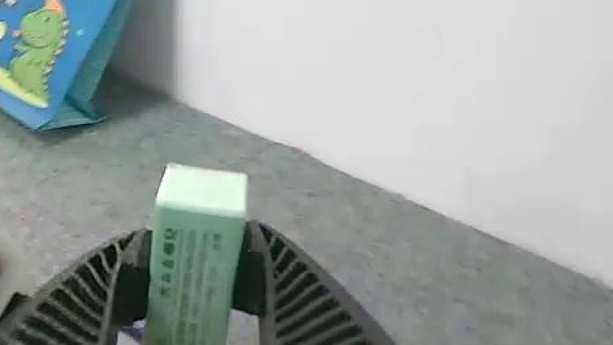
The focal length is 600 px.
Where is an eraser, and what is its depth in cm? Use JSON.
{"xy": [199, 220], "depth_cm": 11.3}
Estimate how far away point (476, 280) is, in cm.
51.1
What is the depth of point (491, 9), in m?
0.50
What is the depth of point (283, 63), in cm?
65.6
